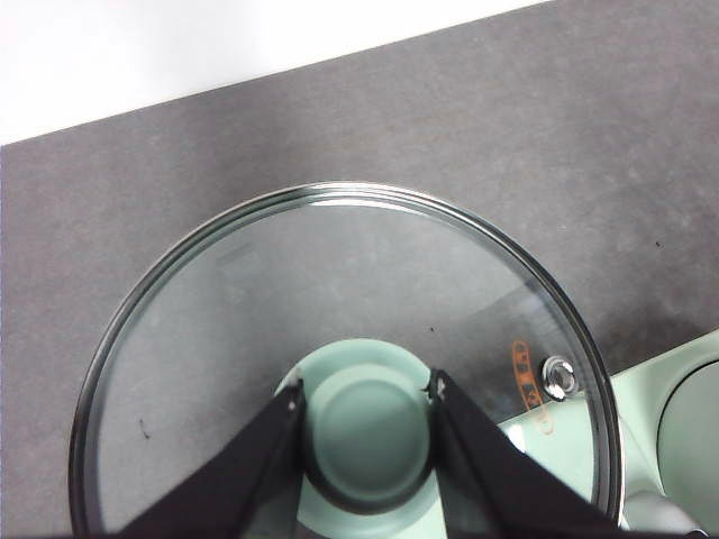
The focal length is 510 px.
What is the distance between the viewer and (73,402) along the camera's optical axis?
0.38m

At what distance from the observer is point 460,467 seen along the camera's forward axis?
9.0cm

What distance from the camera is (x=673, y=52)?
54.8 centimetres

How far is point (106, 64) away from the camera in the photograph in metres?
0.42

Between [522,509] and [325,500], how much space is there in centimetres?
4.8

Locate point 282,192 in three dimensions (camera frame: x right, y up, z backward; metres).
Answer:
(-0.028, 0.025, -0.167)

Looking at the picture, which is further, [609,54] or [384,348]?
[609,54]

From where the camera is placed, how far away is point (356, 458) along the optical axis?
0.341ft

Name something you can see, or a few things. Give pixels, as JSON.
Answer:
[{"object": "glass lid", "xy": [338, 292]}]

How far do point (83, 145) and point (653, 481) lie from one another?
51.9 centimetres

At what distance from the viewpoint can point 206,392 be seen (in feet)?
1.30

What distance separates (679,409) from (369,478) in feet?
1.04

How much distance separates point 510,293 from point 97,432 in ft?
0.43

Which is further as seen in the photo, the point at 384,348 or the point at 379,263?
the point at 379,263

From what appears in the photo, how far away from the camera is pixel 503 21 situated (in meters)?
0.55

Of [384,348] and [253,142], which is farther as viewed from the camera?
[253,142]

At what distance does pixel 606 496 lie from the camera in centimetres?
14.9

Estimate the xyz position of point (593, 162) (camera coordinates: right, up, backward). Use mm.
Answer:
(216, 103, -490)
